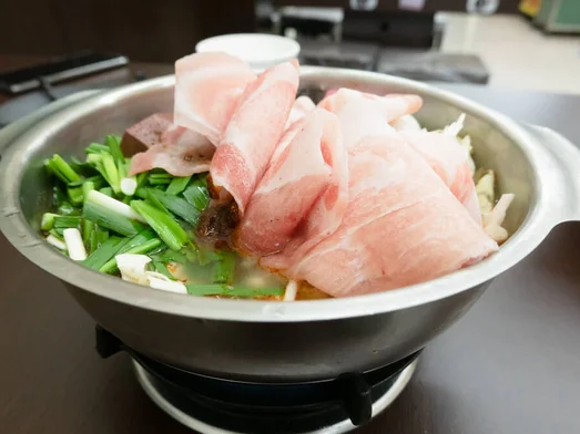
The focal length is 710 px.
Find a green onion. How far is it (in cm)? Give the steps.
Pixel: (232, 290)
Endpoints: (187, 289), (283, 292)
Size in pixels = sqrt((283 - 187)^2 + (292 - 289)^2) = 96 px
Actual size: about 4.6 cm
Depth = focal length * actual size / size in pixels = 710 * 4.6 / 96 = 34.0 cm
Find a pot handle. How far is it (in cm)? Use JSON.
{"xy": [32, 120], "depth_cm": 42.0}
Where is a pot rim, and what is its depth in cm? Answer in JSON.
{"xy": [270, 310], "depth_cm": 27.2}
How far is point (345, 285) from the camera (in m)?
0.33
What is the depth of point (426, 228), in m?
0.33
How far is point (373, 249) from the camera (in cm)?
33.2
